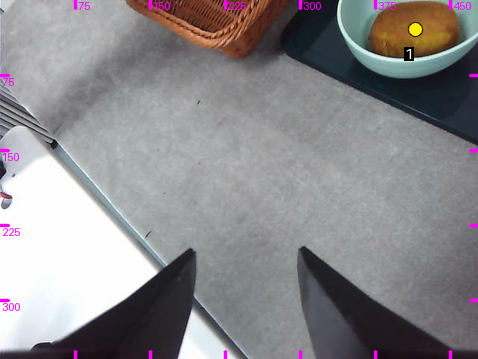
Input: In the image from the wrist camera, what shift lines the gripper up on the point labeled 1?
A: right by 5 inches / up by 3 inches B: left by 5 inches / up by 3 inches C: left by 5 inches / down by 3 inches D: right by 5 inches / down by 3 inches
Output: A
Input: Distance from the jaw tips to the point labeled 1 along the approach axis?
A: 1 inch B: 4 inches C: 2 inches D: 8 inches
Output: D
